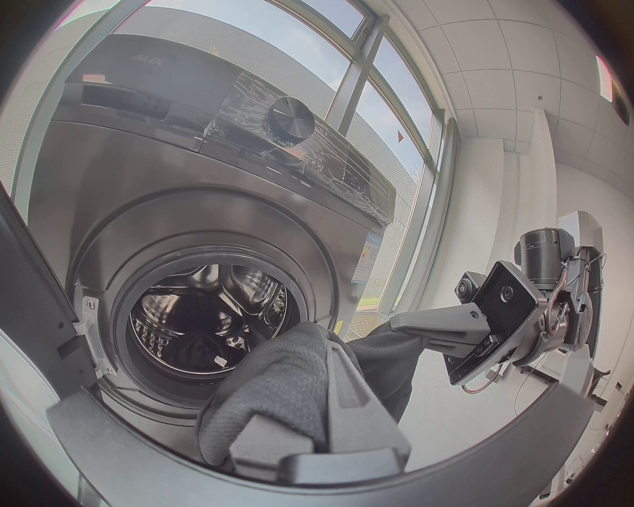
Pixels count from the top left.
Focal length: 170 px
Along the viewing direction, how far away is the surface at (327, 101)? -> 863 mm
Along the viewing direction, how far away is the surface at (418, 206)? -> 1841 mm
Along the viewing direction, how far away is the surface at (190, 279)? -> 409 mm
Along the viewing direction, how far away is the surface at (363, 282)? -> 378 mm
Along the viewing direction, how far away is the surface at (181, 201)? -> 144 mm
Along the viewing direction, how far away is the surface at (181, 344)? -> 328 mm
